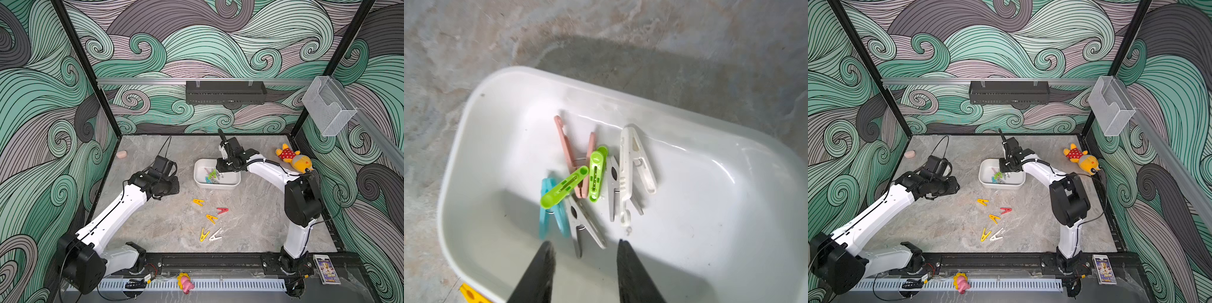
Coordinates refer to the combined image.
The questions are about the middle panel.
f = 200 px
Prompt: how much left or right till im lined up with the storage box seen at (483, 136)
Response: 3.6 in left

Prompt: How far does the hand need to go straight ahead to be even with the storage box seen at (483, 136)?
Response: 4.0 in

